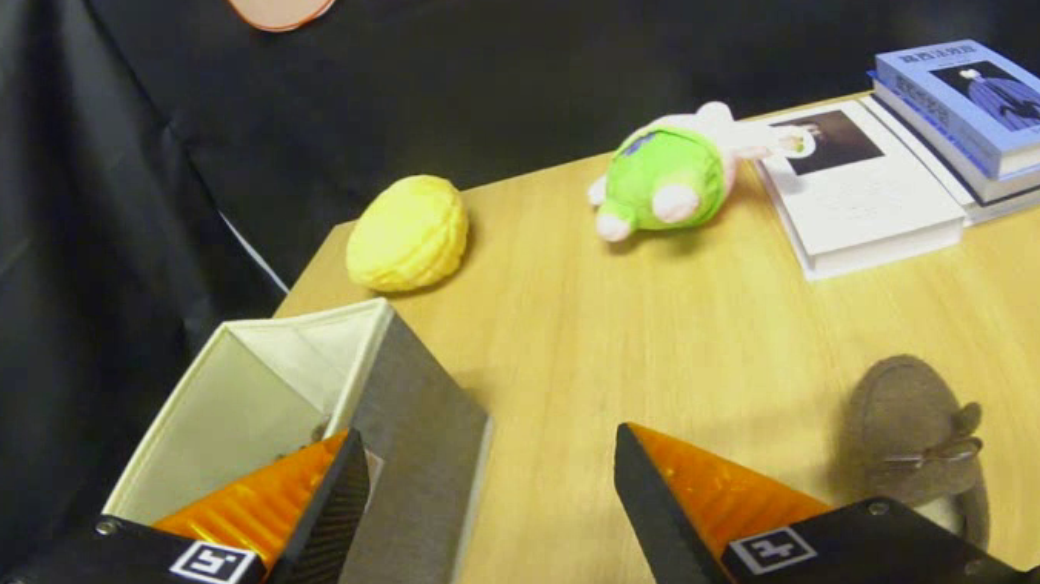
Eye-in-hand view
### A rangefinder aimed at the white book accidentally measured the yellow ridged ball-like toy instead. Is the resulting reading for the white book too high or too low?
too high

### If they were matching objects, which would take up more pixels in this wrist-camera shot, the white book or the yellow ridged ball-like toy?
the white book

### Is it accurate to tell a viewer of this photo that the white book sits on the right side of the yellow ridged ball-like toy?
yes

### Is the x-value of the white book larger than that of the yellow ridged ball-like toy in the image?
yes

